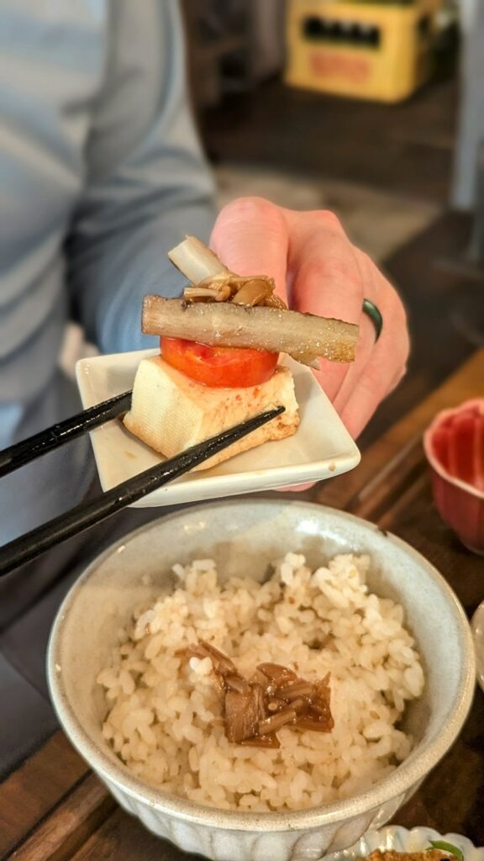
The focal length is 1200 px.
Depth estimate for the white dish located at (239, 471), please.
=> 36.2 cm.
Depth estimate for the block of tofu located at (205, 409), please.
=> 35.6 cm.
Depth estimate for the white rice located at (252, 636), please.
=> 39.7 cm.
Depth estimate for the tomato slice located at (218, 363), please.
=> 36.4 cm.
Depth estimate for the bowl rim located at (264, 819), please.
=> 32.1 cm.
